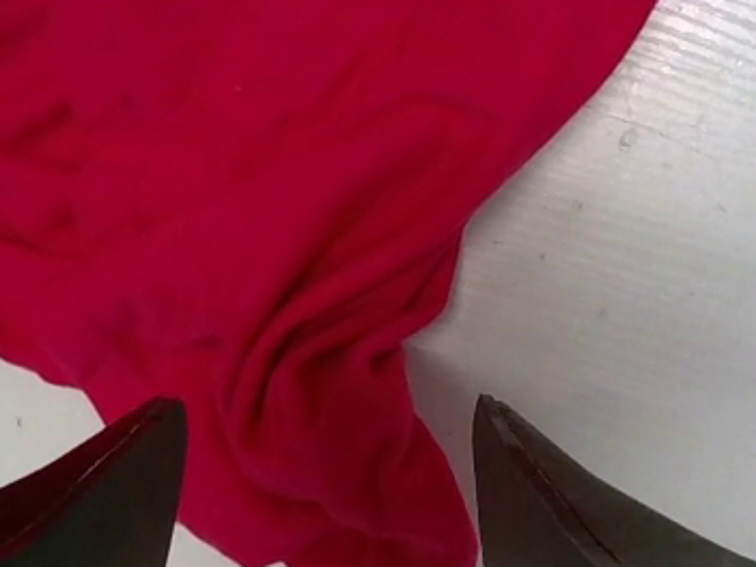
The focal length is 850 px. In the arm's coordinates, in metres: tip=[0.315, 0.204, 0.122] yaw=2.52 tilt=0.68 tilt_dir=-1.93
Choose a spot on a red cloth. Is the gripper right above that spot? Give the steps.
Red cloth: pixel (158, 83)
Going straight down, the gripper lands at: (406, 313)
Offset right in the picture ≈ -0.076 m
Offset up in the picture ≈ 0.063 m
Picture right, in the arm's axes = (cos(yaw), sin(yaw)) = (cos(2.52), sin(2.52)) = (-0.813, 0.582)
Picture up, in the arm's axes = (-sin(yaw), cos(yaw)) = (-0.582, -0.813)
Move = offset right × picture right + offset up × picture up = -0.076 × (-0.813, 0.582) + 0.063 × (-0.582, -0.813) = (0.025, -0.095) m
Target = tip + move = (0.315, 0.204) + (0.025, -0.095) = (0.340, 0.109) m
Length of the move = √(0.025² + (-0.095)²) = 0.098 m
Lined up (within 0.02 m)? 0.098 ≥ 0.02, so no
